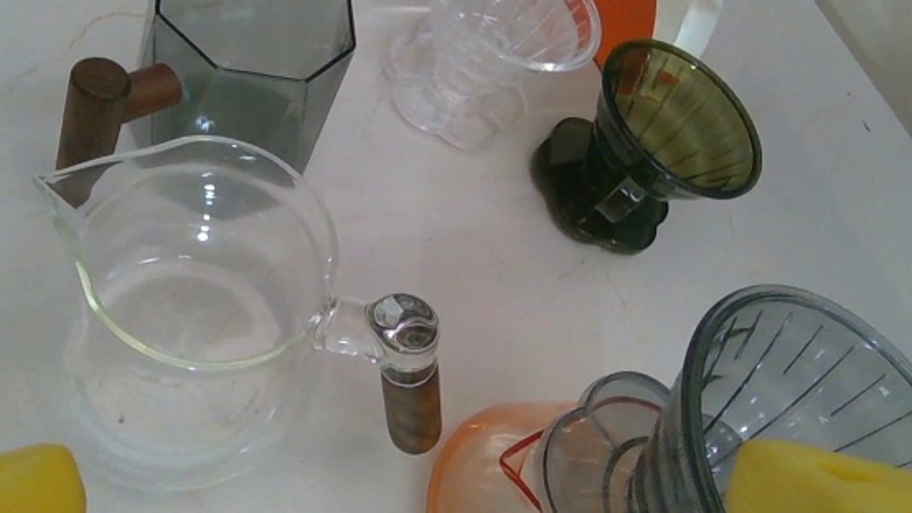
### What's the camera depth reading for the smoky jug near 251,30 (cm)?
The depth is 25.0 cm.

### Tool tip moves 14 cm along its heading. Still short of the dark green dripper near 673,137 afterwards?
yes

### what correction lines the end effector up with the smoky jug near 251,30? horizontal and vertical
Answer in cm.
5.8 cm to the left and 3.5 cm up, roughly.

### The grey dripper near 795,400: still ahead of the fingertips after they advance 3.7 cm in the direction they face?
yes

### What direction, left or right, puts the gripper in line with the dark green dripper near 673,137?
Right.

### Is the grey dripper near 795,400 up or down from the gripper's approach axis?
To aim directly at the grey dripper near 795,400, the end effector must shift, in its own frame, down.

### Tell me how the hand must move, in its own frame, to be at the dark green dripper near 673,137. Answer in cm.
The fingertips will meet the dark green dripper near 673,137 after a gripper-frame move of 16.9 cm to the right, 4.6 cm down and 31.6 cm forward.

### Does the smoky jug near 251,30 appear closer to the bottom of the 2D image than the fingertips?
No.

